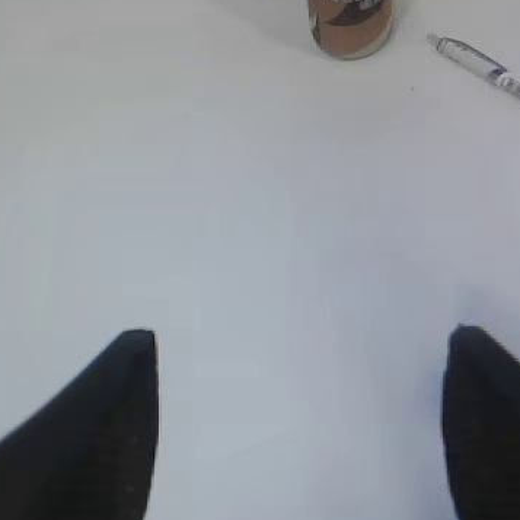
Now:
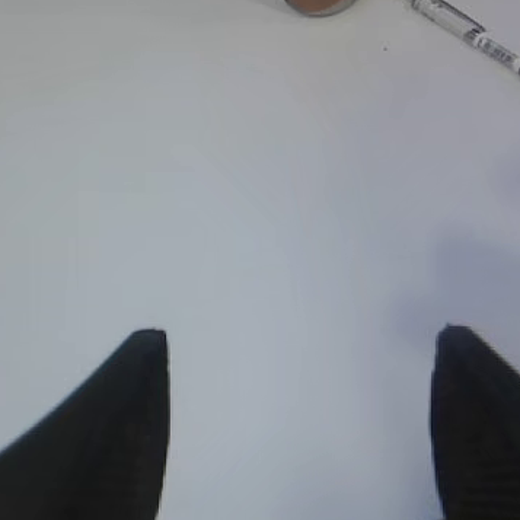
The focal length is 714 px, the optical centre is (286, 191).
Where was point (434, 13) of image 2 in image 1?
[459, 56]
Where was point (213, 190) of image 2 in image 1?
[249, 217]
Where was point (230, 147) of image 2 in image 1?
[266, 178]
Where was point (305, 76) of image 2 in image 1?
[336, 113]
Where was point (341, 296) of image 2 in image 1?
[371, 317]
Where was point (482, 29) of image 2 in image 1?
[504, 70]
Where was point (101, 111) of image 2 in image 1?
[145, 146]
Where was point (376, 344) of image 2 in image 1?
[405, 363]
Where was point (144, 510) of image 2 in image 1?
on the gripper
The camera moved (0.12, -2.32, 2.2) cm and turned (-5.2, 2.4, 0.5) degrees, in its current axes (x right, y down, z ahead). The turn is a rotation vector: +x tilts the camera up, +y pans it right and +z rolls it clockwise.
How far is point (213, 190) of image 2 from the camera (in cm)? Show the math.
Same point in image 1: (249, 217)
Lens distortion: small
With the camera's turn undone = (249, 217) rotated by (5.2, -2.4, -0.5) degrees = (219, 153)
Shift in y = 153 - 190 = -37 px
Pixels from centre = 153 - 191 = -38 px
Depth = (focal length * move down - pixels from centre * move ahead) / shift = (714 * (-2.32) - (-38) * 2.2) / (-37) = (-1656.48 - (-83.6)) / (-37) = -1572.88 / (-37) = 42.5 cm
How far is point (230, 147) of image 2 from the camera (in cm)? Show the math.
Same point in image 1: (266, 178)
Lens distortion: small
With the camera's turn undone = (266, 178) rotated by (5.2, -2.4, -0.5) degrees = (235, 113)
Shift in y = 113 - 147 = -34 px
Pixels from centre = 113 - 191 = -78 px
Depth = (focal length * move down - pixels from centre * move ahead) / shift = (714 * (-2.32) - (-78) * 2.2) / (-34) = (-1656.48 - (-171.6)) / (-34) = -1484.88 / (-34) = 43.7 cm
